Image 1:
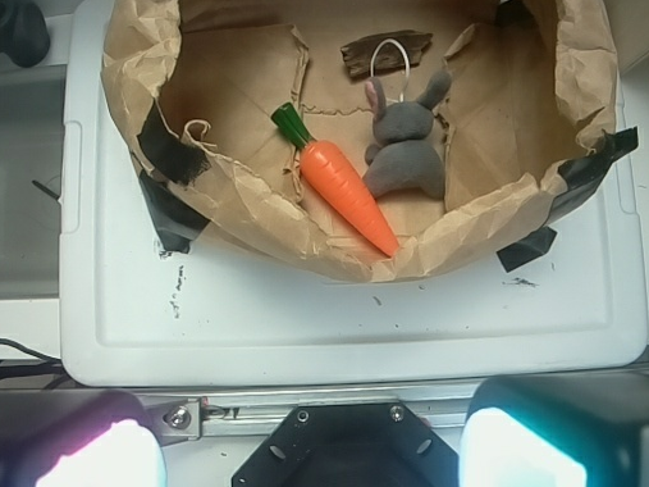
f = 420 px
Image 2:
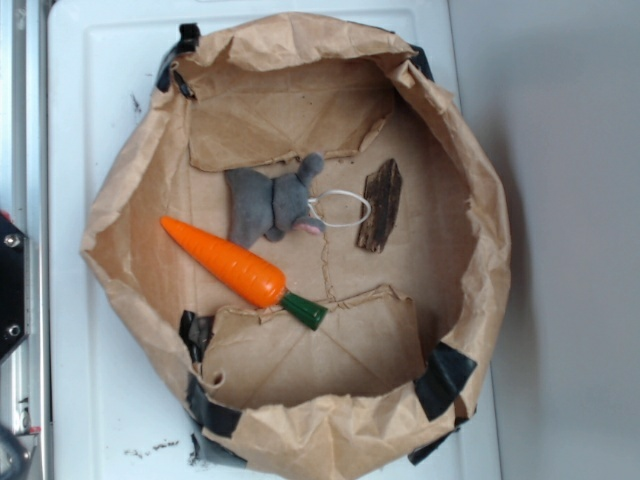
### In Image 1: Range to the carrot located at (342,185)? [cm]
approximately 27.8 cm

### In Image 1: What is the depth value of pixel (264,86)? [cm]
approximately 30.5 cm

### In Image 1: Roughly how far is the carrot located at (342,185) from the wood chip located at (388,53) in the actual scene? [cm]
approximately 10.7 cm

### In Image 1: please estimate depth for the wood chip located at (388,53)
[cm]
approximately 30.7 cm

